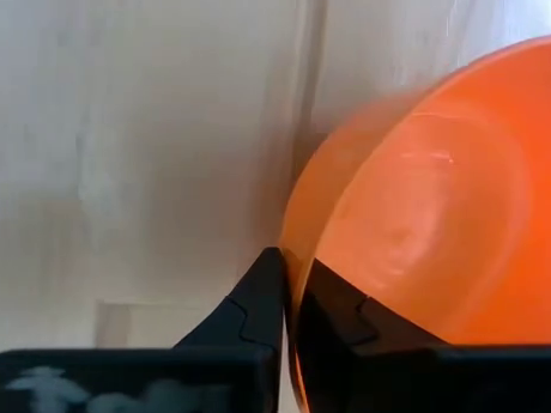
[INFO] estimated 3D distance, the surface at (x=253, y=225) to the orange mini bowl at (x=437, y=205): 6.5 centimeters
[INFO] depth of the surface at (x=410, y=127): 12.8 centimeters
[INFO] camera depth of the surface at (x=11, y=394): 3.3 centimeters
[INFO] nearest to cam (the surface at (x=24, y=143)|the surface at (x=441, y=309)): the surface at (x=24, y=143)
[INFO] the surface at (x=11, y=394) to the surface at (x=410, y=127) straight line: 12.3 centimeters
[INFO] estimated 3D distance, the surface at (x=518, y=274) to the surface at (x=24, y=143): 16.9 centimeters
